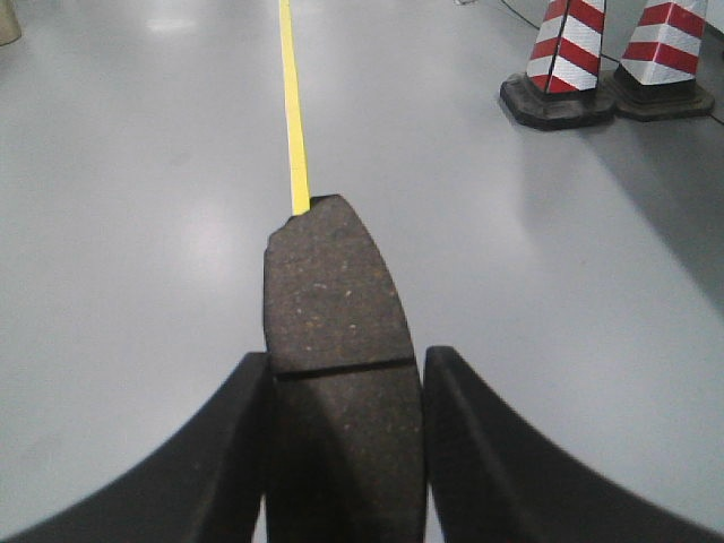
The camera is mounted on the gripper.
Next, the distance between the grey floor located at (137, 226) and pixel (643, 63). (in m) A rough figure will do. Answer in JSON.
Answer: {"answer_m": 1.8}
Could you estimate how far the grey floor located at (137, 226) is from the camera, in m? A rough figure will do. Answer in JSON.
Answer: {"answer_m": 1.7}
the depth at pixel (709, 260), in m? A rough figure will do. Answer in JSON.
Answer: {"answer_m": 1.5}
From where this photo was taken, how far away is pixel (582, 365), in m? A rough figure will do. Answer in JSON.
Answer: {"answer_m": 1.3}
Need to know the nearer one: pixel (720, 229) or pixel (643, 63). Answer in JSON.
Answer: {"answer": "pixel (720, 229)"}
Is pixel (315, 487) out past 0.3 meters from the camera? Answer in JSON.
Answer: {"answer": false}
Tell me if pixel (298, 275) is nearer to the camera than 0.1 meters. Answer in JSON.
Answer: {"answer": false}
